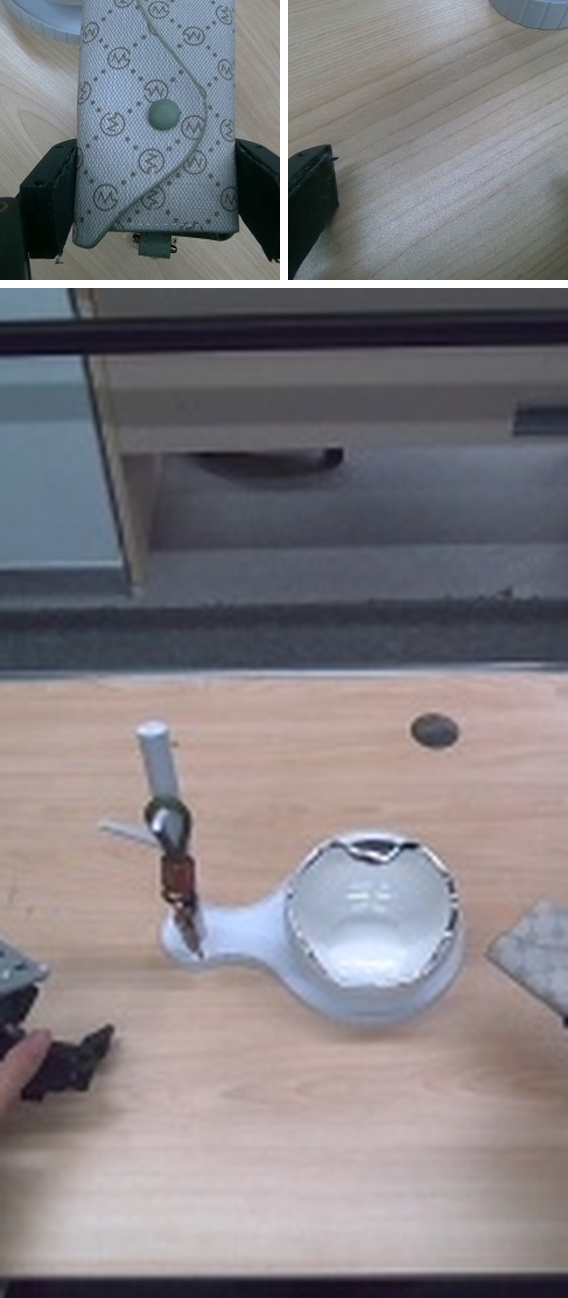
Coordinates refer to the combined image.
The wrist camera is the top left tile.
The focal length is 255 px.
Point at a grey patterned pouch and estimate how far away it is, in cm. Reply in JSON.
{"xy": [158, 117], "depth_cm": 8.0}
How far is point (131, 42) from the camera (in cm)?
8.6
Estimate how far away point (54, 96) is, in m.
0.202
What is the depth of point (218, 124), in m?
0.084
